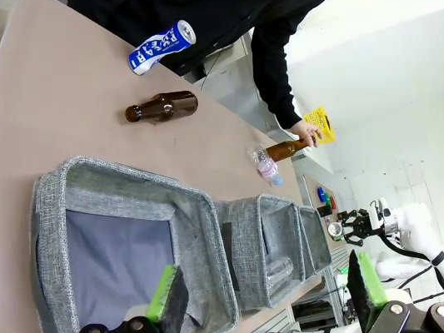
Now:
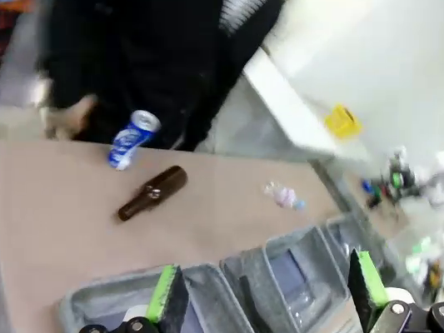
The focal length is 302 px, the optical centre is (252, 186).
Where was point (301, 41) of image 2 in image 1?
[311, 38]
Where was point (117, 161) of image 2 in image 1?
[138, 63]
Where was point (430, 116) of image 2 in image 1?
[399, 153]
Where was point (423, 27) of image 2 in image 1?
[426, 71]
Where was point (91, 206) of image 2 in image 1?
[99, 94]
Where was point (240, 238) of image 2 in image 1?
[223, 188]
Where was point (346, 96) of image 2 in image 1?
[330, 107]
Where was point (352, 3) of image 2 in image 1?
[373, 24]
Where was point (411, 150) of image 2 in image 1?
[370, 178]
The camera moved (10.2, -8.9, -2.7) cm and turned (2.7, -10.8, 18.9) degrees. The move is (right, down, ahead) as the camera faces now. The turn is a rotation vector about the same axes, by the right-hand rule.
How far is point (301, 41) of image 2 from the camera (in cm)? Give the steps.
Same point in image 1: (311, 38)
Lens distortion: too large to triangulate
Estimated depth ≈ 221.1 cm
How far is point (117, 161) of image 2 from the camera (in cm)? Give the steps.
Same point in image 1: (138, 63)
Lens distortion: too large to triangulate
Estimated depth ≈ 57.2 cm
